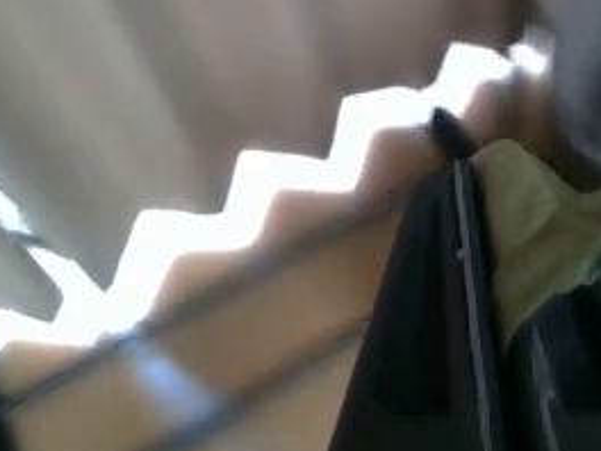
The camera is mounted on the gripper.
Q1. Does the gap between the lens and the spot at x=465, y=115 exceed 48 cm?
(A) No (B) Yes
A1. B

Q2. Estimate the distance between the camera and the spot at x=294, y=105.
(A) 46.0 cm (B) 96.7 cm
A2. B

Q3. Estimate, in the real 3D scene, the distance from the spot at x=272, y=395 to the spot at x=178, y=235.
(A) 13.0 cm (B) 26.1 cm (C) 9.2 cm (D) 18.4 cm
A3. B

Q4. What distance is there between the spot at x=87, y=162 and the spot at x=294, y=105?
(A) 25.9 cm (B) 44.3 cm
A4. A

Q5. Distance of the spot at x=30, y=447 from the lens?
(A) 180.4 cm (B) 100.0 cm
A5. B

